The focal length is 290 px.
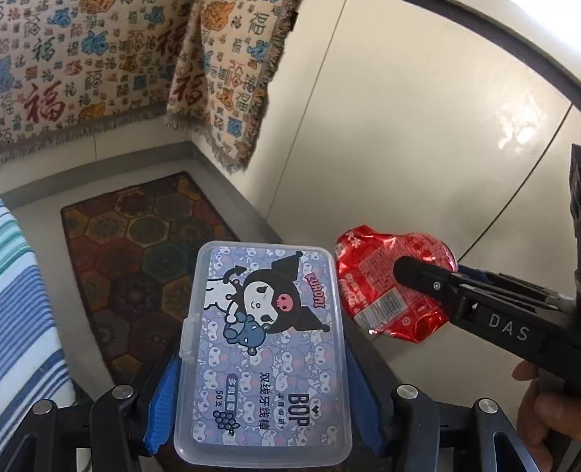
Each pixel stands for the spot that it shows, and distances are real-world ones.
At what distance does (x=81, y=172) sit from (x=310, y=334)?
3.070 ft

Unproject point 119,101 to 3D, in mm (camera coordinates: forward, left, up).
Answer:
(697, 494, 418)

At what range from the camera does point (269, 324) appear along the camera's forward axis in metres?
0.110

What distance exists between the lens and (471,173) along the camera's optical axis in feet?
1.227

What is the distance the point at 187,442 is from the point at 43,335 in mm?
147

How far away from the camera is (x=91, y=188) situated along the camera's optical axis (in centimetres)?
79.5

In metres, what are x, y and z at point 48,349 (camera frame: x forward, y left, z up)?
(0.133, 0.160, -0.072)

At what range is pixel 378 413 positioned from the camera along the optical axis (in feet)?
0.228

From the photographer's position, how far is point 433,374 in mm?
492

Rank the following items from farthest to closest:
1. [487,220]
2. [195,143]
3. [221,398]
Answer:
[195,143] > [487,220] > [221,398]

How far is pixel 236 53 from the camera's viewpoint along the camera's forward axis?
2.033 feet

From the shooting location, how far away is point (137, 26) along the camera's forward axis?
0.565 meters

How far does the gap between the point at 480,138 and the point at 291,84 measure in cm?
43.8

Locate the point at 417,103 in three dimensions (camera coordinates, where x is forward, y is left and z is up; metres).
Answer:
(0.414, -0.212, 0.220)

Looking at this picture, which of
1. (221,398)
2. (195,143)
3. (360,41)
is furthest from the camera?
(195,143)

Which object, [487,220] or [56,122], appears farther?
[56,122]

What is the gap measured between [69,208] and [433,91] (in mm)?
1031

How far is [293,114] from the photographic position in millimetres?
649

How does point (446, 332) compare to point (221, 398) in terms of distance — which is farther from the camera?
point (446, 332)

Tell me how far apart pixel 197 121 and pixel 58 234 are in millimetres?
565

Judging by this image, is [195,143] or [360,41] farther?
[195,143]

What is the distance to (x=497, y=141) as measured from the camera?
0.326 meters

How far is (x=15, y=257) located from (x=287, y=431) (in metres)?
0.247
